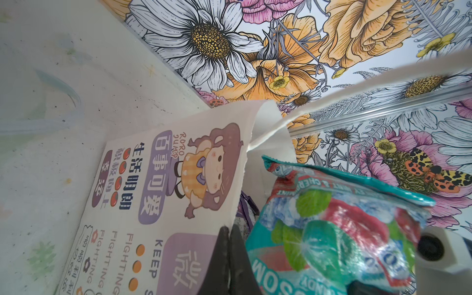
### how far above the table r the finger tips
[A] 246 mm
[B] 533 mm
[A]

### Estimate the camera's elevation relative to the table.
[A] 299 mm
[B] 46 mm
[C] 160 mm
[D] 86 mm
[A]

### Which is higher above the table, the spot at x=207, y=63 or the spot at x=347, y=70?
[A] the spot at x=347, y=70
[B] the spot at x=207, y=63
[A]

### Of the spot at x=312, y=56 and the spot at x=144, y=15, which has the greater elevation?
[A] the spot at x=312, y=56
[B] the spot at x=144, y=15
[A]

